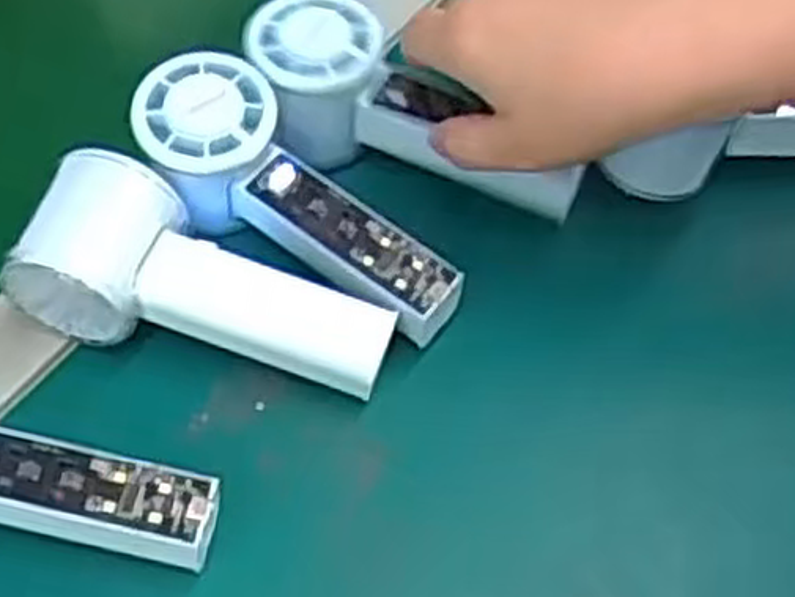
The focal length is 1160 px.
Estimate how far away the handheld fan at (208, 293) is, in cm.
46.0
